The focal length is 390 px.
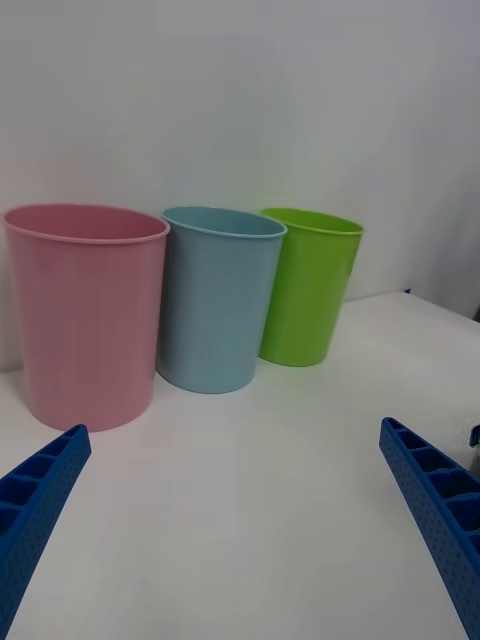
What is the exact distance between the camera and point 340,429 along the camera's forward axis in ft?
1.651

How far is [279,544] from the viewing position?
0.347 meters

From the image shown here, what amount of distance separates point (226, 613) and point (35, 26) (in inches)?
22.39

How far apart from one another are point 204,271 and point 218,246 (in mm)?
36

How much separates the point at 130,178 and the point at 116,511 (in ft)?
1.306

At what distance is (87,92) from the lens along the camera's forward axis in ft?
1.473

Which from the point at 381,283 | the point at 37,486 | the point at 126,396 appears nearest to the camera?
the point at 37,486

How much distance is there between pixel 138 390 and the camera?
1.505 feet

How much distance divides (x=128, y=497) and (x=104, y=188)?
0.371m

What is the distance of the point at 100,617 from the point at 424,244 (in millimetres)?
1064

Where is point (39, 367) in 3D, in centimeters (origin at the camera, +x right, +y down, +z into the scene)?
(-20.9, 4.8, 41.1)

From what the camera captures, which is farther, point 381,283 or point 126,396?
point 381,283

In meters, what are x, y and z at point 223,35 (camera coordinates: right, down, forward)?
(-0.020, -0.374, 0.508)

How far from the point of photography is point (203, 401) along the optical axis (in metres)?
0.524

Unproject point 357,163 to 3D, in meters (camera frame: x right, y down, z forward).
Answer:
(0.232, -0.309, 0.762)

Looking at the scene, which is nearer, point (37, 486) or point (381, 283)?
point (37, 486)

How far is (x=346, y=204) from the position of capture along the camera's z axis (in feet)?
2.598

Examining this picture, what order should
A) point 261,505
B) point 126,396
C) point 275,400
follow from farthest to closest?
point 275,400 > point 126,396 > point 261,505

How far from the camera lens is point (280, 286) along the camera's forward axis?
1.933 ft

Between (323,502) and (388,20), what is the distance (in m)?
0.762

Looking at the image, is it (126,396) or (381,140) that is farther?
(381,140)

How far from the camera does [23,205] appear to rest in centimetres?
44.6

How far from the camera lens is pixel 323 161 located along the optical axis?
0.707m
